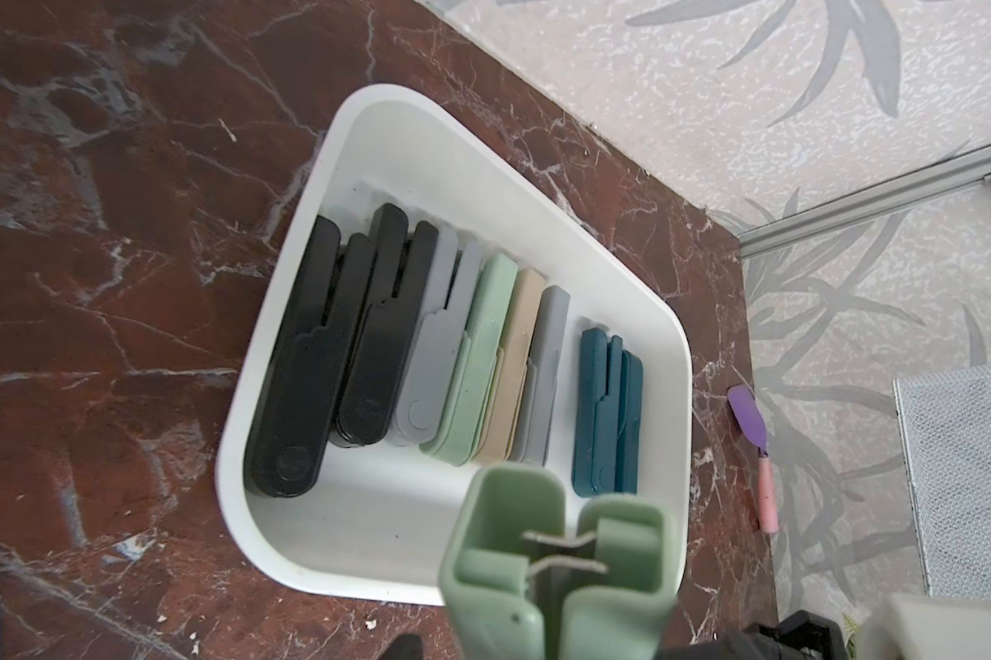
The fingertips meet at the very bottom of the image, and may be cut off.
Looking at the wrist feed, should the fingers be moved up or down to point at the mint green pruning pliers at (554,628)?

Up

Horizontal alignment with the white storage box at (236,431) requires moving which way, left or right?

Left

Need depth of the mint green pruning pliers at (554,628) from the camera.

0.089 metres

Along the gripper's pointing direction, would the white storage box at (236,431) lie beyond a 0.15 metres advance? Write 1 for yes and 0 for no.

0

